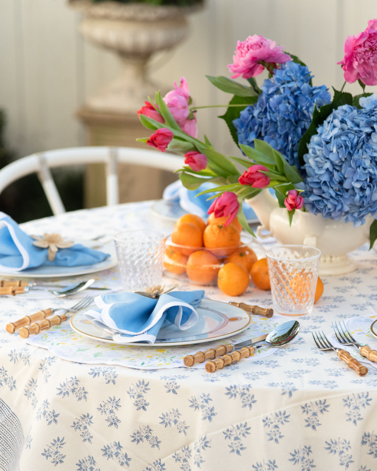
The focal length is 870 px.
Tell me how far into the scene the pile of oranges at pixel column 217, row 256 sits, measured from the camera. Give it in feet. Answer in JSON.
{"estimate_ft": 5.0}

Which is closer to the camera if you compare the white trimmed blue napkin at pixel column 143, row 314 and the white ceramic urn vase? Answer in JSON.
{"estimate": "white trimmed blue napkin"}

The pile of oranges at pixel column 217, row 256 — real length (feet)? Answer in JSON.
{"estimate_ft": 0.9}

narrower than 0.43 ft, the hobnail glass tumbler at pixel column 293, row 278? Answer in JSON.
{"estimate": true}

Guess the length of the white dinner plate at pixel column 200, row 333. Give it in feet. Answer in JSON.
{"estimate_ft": 0.9}

